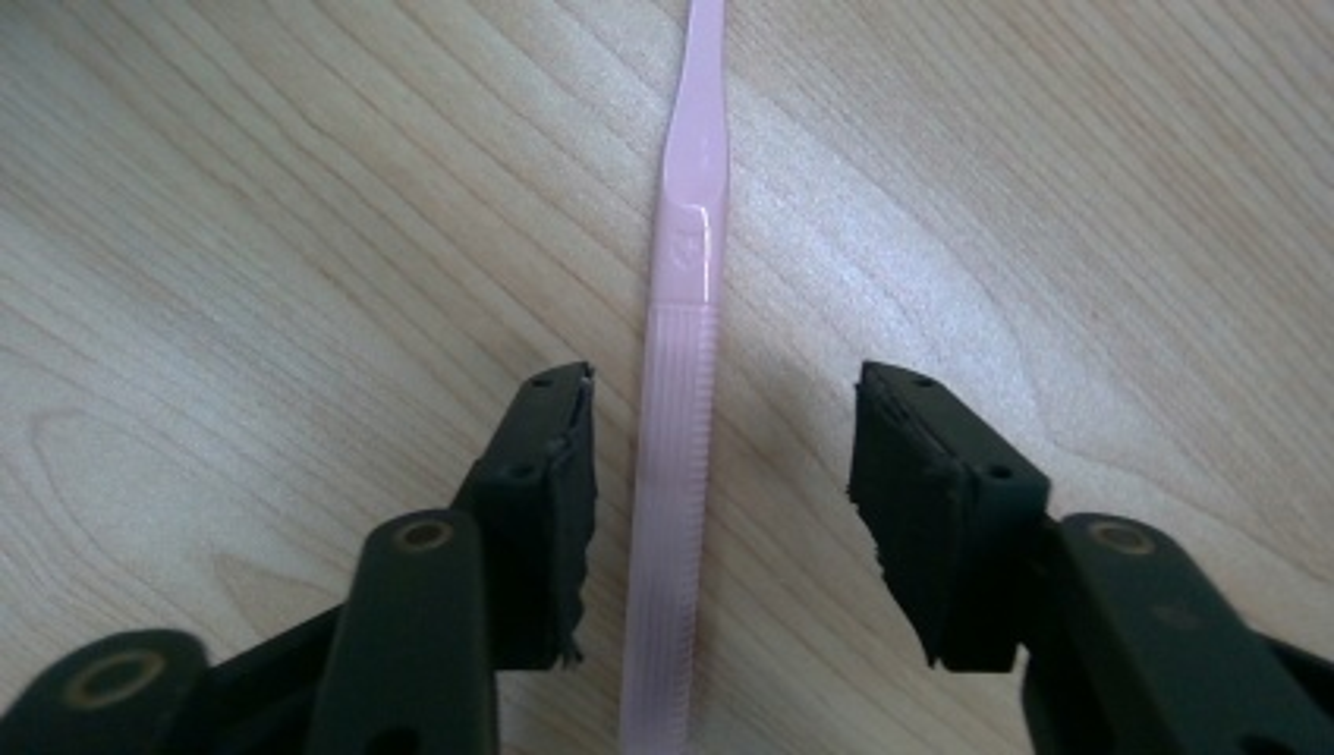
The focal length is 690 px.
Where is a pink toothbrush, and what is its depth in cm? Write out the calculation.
Pixel: (678, 410)
Edges: (642, 375), (711, 380)
Size in pixels = √((711 - 642)² + (380 - 375)²) = 69 px
True size ≈ 1.3 cm
Depth = focal length × true size / size in pixels = 690 × 1.3 / 69 = 13.0 cm
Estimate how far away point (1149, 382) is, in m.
0.128
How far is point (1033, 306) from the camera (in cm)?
12.7
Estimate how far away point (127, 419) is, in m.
0.128
